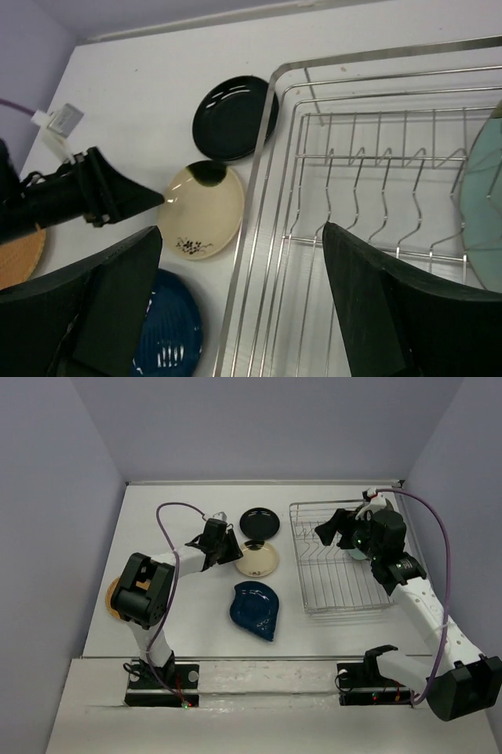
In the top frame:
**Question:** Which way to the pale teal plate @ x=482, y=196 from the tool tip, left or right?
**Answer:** right

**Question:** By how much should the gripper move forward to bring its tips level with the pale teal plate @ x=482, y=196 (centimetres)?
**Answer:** 11.2

